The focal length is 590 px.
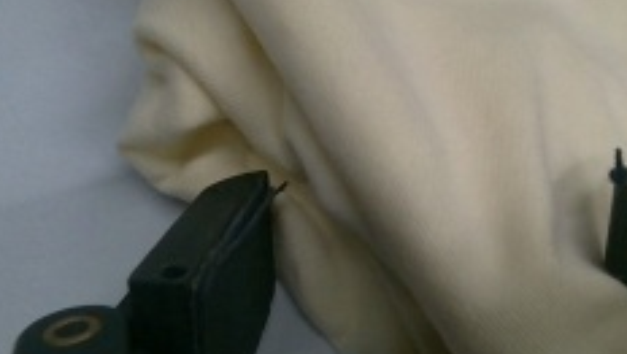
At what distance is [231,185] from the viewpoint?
0.088m

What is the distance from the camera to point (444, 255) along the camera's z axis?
0.072m

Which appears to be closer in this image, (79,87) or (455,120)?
(455,120)

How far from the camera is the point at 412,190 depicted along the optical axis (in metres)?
0.073

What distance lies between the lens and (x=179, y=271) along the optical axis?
0.068 metres

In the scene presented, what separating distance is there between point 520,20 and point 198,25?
54 millimetres

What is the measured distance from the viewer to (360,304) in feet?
0.291

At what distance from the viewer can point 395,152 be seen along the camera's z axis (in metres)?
0.074

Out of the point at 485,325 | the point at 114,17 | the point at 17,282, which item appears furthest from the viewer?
the point at 114,17

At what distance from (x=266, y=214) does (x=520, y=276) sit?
36 millimetres

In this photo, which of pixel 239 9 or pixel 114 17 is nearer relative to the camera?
pixel 239 9

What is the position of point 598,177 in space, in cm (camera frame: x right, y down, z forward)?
(4.7, 0.0, 9.1)

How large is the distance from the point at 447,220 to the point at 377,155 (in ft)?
0.040

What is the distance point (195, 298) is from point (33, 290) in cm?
4.7

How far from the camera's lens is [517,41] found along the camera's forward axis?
0.302ft

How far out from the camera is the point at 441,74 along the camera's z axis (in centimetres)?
8.3

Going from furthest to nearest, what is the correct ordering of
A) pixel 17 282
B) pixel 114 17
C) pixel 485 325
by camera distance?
pixel 114 17, pixel 17 282, pixel 485 325

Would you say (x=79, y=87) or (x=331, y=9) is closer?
(x=331, y=9)

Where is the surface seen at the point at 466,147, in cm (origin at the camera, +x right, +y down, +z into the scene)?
(2.1, -0.4, 7.9)

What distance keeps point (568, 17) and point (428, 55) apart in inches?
1.82

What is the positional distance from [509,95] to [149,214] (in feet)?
0.214

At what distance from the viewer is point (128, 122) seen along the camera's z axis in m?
0.108

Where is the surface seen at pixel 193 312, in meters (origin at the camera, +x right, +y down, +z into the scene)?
(-0.013, 0.014, 0.065)
